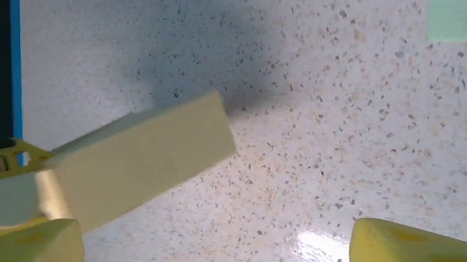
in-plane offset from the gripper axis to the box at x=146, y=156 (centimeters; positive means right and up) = [-3, -4]
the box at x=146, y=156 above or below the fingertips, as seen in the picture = above
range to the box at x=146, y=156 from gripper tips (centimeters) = 10
